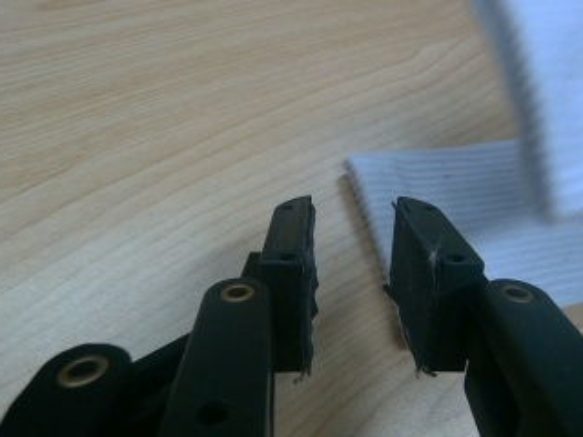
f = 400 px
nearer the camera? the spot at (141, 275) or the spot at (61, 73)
spot at (141, 275)

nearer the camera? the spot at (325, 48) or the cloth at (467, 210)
cloth at (467, 210)

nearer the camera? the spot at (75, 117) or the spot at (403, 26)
spot at (75, 117)

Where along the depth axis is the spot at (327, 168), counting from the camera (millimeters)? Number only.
152

